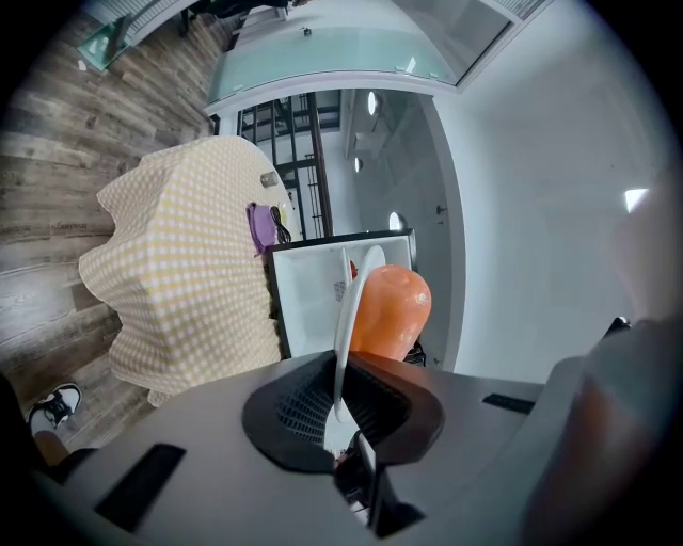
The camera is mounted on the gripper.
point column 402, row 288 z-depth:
10.4 cm
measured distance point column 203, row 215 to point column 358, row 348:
30.7 cm
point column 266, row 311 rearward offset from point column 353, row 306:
31.1 cm
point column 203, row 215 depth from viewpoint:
21.5 cm
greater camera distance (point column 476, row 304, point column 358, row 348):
Point column 476, row 304
